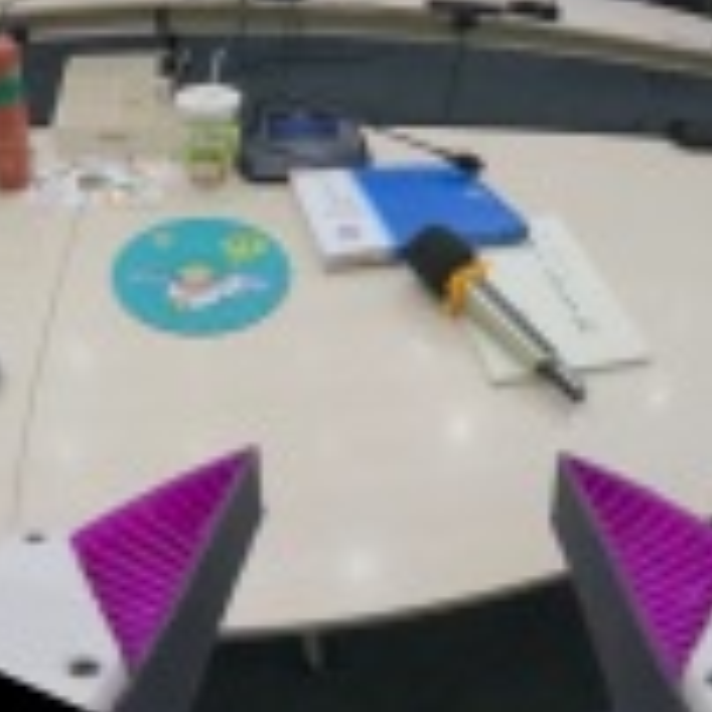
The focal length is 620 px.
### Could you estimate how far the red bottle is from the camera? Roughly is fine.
Roughly 0.72 m.

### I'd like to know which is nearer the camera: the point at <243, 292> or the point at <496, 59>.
The point at <243, 292>.

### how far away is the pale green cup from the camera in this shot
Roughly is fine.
Roughly 0.79 m.

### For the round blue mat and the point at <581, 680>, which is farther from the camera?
The point at <581, 680>.

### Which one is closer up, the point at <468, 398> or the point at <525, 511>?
The point at <525, 511>.

